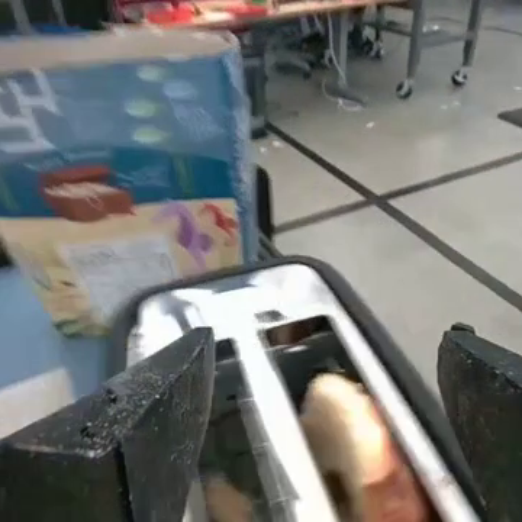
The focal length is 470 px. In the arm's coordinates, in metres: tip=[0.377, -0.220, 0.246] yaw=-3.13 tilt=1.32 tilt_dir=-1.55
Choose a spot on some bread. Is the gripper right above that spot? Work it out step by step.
Bread: pixel (347, 422)
Spot straight below the gripper: (322, 498)
Gap right in the picture ~ 0.010 m
Gap up in the picture ~ 0.021 m
Picture right, in the arm's axes = (cos(yaw), sin(yaw)) = (cos(-3.13), sin(-3.13)) = (-1.000, -0.012)
Picture up, in the arm's axes = (-sin(yaw), cos(yaw)) = (0.012, -1.000)
Move = gap right * picture right + gap up * picture up = 0.010 * (-1.000, -0.012) + 0.021 * (0.012, -1.000) = (-0.010, -0.021) m
Goal = tip + move = (0.377, -0.220) + (-0.010, -0.021) = (0.367, -0.241) m
Distance to move = sqrt((-0.010)**2 + (-0.021)**2) = 0.023 m
Lined up (within 0.02 m)? 0.023 >= 0.02, so no
